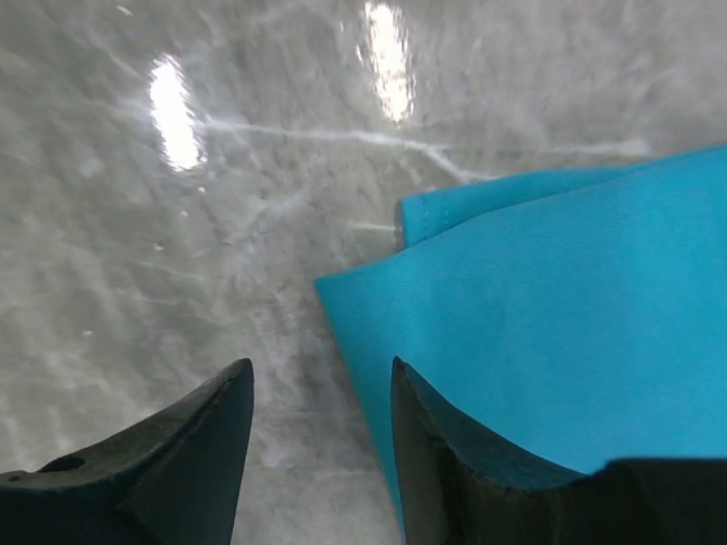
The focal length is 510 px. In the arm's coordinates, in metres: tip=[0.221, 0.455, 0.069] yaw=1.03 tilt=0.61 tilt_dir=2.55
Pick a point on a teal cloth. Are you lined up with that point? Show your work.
Teal cloth: pixel (566, 302)
Going straight down, the gripper lands at: (321, 324)
Gap right in the image ≈ 0.083 m
Gap up in the image ≈ 0.013 m
Image right, in the arm's axes = (cos(yaw), sin(yaw)) = (cos(1.03), sin(1.03)) = (0.515, 0.857)
Image up, in the arm's axes = (-sin(yaw), cos(yaw)) = (-0.857, 0.515)
Move = gap right × image right + gap up × image up = 0.083 × (0.515, 0.857) + 0.013 × (-0.857, 0.515) = (0.032, 0.078) m
Target = tip + move = (0.221, 0.455) + (0.032, 0.078) = (0.253, 0.533) m
Length of the move = √(0.032² + 0.078²) = 0.084 m
Lined up (within 0.02 m)? 0.084 ≥ 0.02, so no
